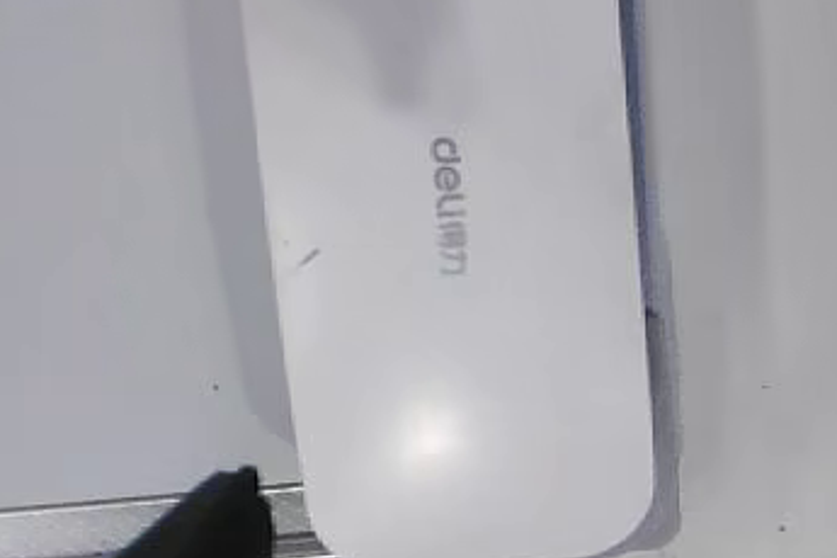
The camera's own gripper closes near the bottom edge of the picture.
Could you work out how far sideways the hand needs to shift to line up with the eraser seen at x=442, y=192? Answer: 2 cm to the left or so.
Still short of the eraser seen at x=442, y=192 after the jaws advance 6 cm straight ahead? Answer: Yes.
